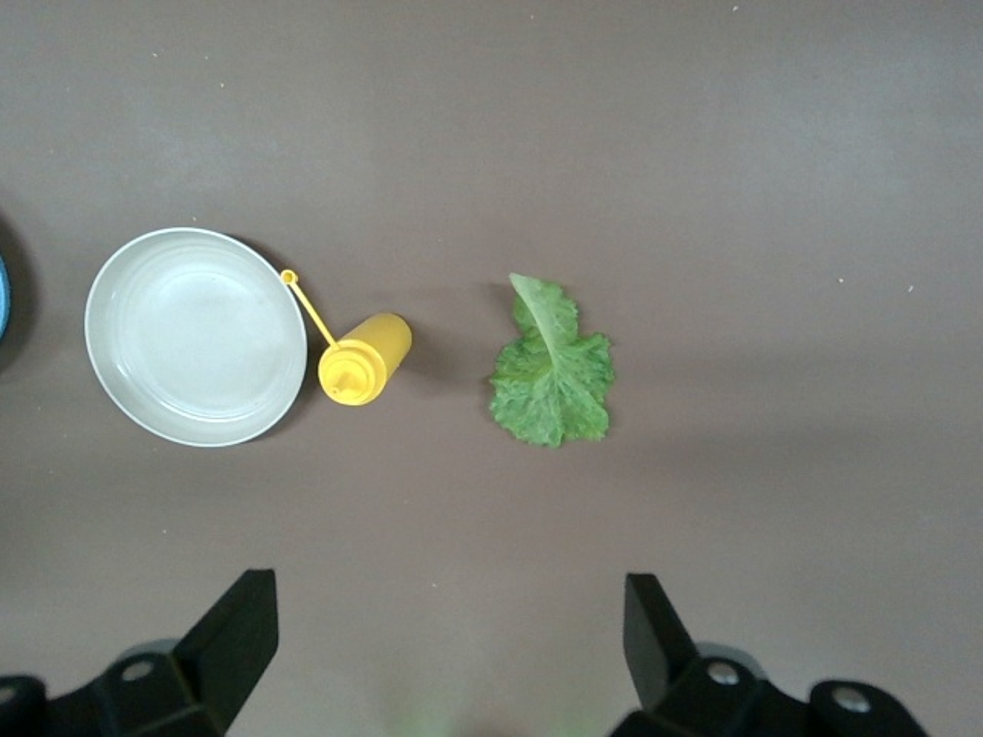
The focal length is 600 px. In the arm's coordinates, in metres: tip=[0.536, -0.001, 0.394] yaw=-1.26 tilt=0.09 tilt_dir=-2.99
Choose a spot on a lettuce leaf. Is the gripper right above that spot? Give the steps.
Lettuce leaf: pixel (555, 375)
Spot straight below the gripper: (485, 349)
Error right in the image ≈ 0.064 m
Error up in the image ≈ -0.020 m
Image right, in the arm's axes = (cos(yaw), sin(yaw)) = (cos(-1.26), sin(-1.26)) = (0.306, -0.952)
Image up, in the arm's axes = (-sin(yaw), cos(yaw)) = (0.952, 0.306)
Move = error right * image right + error up * image up = 0.064 * (0.306, -0.952) + (-0.020) * (0.952, 0.306) = (0.001, -0.067) m
New position = tip + move = (0.536, -0.001) + (0.001, -0.067) = (0.537, -0.068) m
Length of the move = sqrt(0.001^2 + (-0.067)^2) = 0.067 m
Lined up (within 0.02 m)? 0.067 >= 0.02, so no
